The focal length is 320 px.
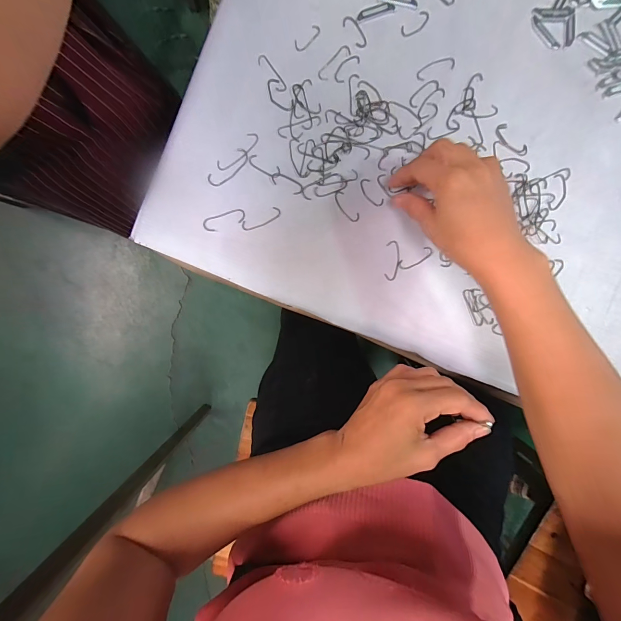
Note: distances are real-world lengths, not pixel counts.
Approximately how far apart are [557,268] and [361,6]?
333mm

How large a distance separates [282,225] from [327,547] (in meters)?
0.31

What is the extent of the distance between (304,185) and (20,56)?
0.22m

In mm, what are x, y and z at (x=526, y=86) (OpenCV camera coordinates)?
(220, -228, 329)

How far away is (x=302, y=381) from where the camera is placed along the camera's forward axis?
45.2cm

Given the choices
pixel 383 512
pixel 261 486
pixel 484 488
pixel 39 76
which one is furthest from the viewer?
pixel 484 488

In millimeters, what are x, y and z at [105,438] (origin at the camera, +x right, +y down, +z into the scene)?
(-791, 494, 1250)

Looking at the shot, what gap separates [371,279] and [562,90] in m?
0.27

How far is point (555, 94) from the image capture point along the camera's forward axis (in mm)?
329

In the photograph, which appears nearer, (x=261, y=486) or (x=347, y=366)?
(x=261, y=486)

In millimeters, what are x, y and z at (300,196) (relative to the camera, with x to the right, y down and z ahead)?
(-11, -118, 334)

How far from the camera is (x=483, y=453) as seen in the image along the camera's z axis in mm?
418

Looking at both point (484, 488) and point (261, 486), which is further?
point (484, 488)

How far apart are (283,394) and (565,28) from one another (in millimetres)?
518

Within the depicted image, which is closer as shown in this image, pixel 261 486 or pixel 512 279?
pixel 512 279

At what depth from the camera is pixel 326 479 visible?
249 mm

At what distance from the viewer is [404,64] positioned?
1.083ft

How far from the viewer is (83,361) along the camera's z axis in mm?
1180

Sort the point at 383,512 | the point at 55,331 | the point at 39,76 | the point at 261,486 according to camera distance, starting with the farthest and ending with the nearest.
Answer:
the point at 55,331, the point at 383,512, the point at 261,486, the point at 39,76

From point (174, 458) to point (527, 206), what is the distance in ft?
3.90

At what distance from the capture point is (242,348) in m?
1.10

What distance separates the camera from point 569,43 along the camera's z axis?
0.33 m

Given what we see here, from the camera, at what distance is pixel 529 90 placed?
12.95 inches
